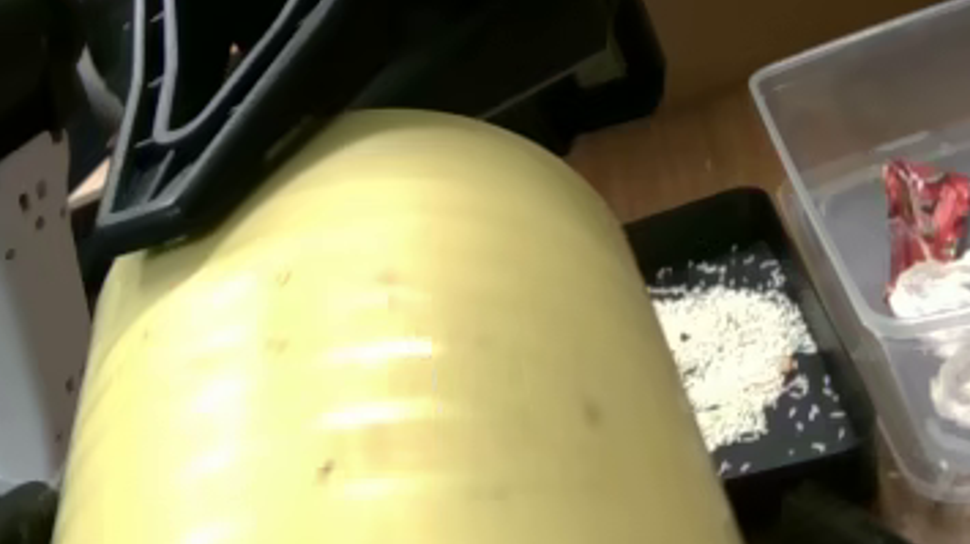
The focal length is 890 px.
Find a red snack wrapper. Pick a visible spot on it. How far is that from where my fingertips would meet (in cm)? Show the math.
Where the fingertips would meet: pixel (420, 529), depth ≈ 9.5 cm
Red snack wrapper: pixel (933, 192), depth ≈ 56.2 cm
Ahead = object depth − fingertip depth = 56.2 − 9.5 = 46.7 cm
Right of the fingertips ≈ 32.5 cm
Down from the fingertips ≈ -4.2 cm
Distance = √(ahead² + right² + down²) = √(46.7² + 32.5² + (-4.2)²) = 57.1 cm
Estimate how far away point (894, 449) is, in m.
0.42
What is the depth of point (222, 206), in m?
0.09
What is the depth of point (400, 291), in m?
0.07
